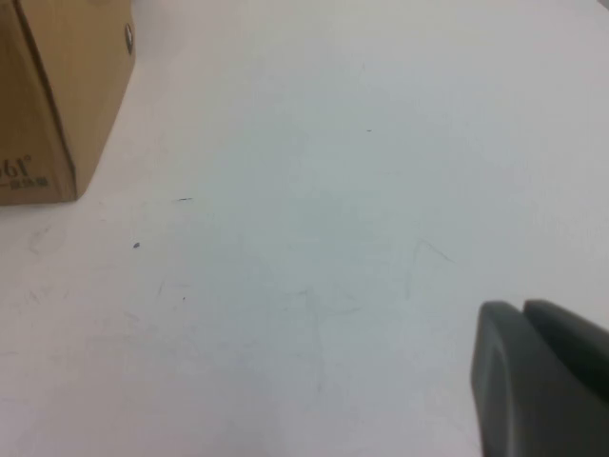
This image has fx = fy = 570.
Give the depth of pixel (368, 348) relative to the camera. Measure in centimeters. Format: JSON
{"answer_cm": 26.6}
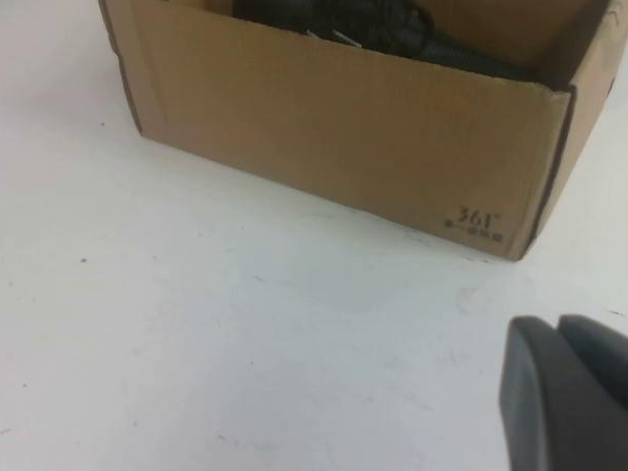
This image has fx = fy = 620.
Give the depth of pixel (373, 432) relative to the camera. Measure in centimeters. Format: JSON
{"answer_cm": 31.4}
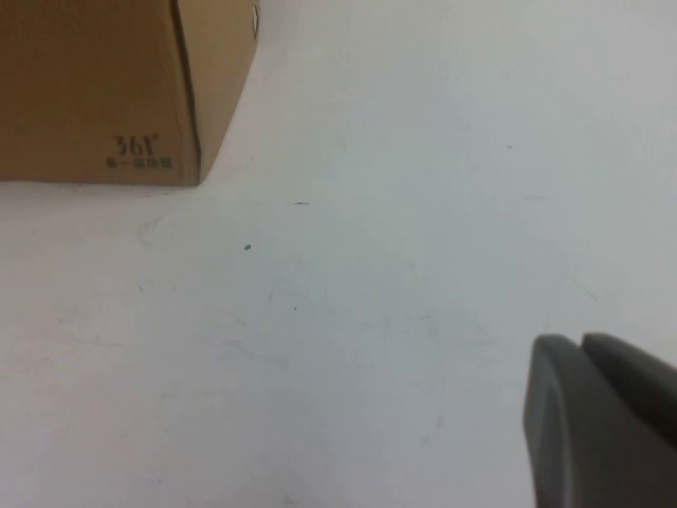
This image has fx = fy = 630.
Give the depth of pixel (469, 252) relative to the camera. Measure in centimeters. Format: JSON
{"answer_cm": 32.6}
